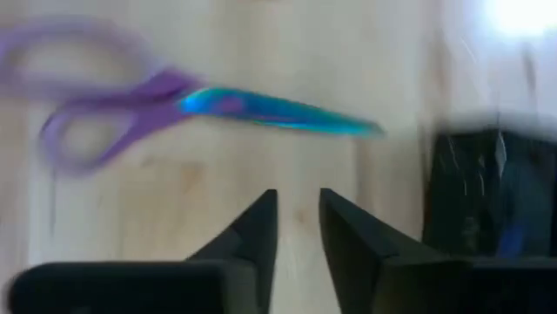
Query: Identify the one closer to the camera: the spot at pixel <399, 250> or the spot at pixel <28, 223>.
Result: the spot at pixel <399, 250>
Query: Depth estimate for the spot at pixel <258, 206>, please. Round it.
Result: 9 centimeters
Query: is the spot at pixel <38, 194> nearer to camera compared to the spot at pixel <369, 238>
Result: no
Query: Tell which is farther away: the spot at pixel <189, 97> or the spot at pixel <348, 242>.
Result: the spot at pixel <189, 97>
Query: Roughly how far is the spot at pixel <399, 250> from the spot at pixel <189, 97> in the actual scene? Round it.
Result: 13 centimeters
